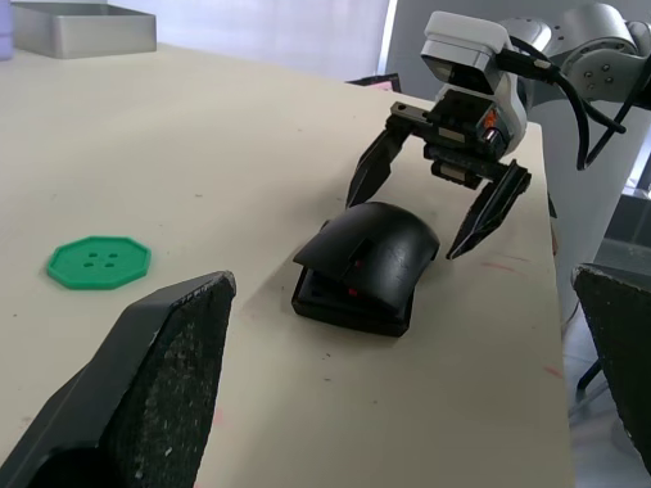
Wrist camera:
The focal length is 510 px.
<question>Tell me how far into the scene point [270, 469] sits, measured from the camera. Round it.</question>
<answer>17 cm</answer>
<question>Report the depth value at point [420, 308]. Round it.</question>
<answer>27 cm</answer>
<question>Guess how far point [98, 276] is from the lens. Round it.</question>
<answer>26 cm</answer>
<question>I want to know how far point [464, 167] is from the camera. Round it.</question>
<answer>34 cm</answer>
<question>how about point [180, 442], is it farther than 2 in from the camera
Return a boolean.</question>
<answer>True</answer>
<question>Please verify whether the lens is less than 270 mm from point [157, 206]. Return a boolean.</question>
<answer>False</answer>
